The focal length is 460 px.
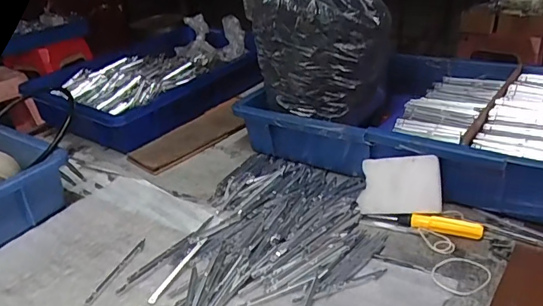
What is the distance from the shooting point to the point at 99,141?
2.315 feet

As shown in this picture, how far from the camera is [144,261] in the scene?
18.92 inches

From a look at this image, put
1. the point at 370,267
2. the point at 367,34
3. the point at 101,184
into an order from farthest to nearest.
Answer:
the point at 101,184 → the point at 367,34 → the point at 370,267

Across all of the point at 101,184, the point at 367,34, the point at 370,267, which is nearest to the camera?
the point at 370,267

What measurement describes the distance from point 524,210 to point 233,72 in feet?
1.707

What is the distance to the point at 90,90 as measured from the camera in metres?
0.761

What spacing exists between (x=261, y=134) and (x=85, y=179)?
251 mm

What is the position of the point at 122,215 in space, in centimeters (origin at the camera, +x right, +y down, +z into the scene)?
(-17.9, 7.5, 55.3)

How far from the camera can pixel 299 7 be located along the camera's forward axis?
542 mm

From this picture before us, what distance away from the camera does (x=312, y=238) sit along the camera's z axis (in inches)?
18.09

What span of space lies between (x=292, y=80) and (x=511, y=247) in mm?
309

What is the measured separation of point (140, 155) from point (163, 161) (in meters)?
0.035

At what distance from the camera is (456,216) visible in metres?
0.475

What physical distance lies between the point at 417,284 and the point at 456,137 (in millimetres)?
212

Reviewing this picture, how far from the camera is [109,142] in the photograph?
2.284ft

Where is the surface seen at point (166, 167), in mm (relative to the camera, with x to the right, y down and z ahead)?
(-148, 20, 651)

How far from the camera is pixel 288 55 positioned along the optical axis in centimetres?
57.3

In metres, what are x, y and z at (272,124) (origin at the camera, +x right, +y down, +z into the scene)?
(0.001, -0.036, 0.593)

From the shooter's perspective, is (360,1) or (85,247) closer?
(85,247)

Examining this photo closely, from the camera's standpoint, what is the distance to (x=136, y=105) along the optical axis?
69.0 cm

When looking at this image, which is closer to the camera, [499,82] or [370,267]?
[370,267]

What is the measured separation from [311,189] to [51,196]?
31.2cm

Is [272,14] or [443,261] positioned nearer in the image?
[443,261]
